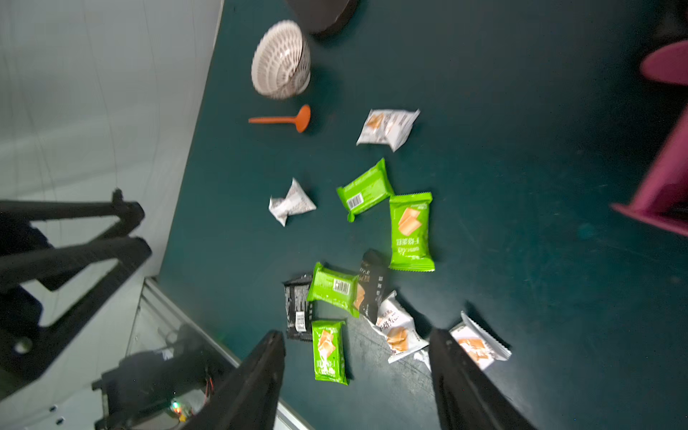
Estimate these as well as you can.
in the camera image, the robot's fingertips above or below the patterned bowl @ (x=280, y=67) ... Below.
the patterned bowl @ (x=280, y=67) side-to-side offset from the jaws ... Left: 12.1 cm.
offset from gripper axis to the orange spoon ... Left: 8.6 cm, up: 3.4 cm.
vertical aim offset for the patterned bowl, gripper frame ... Up: 10.7 cm.
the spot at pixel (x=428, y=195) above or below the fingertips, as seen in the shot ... Above.
